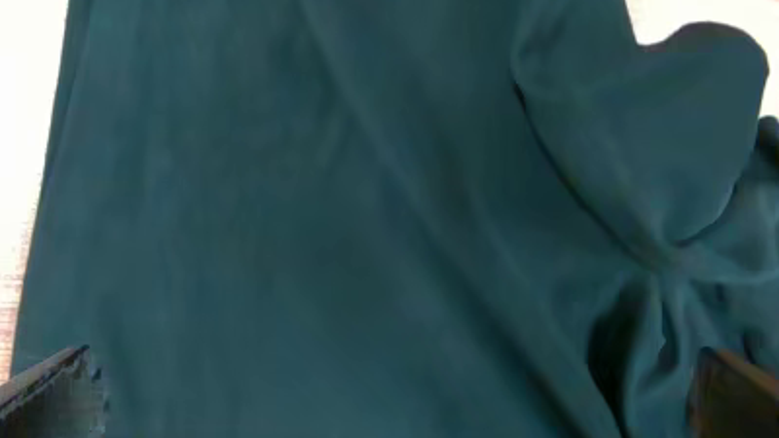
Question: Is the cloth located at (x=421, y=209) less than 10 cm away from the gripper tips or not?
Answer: No

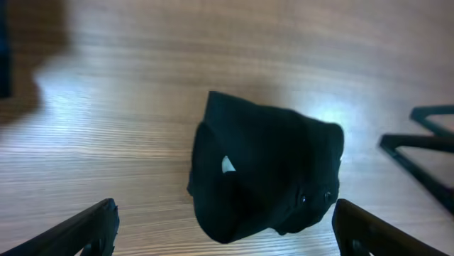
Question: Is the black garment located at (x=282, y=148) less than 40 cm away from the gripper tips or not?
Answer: Yes

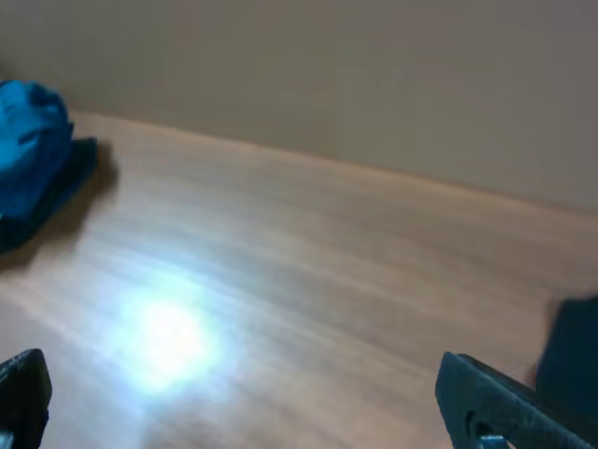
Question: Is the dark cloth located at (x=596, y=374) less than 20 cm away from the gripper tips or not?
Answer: No

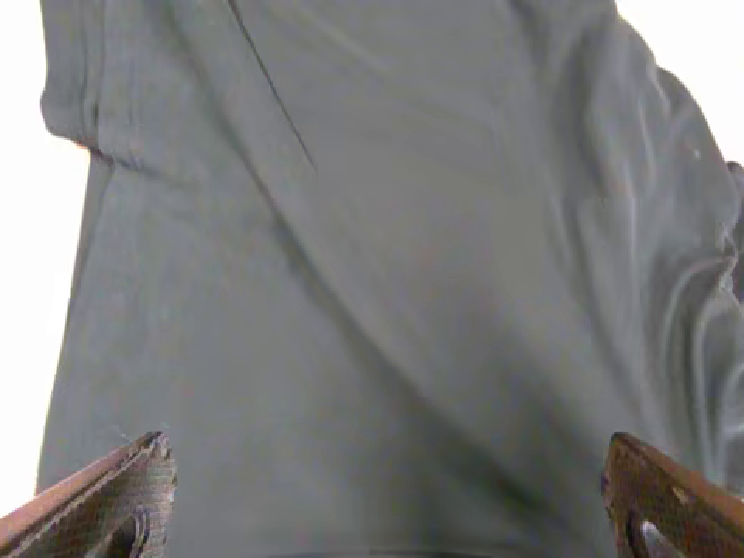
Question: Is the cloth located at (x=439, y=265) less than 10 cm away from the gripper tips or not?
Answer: No

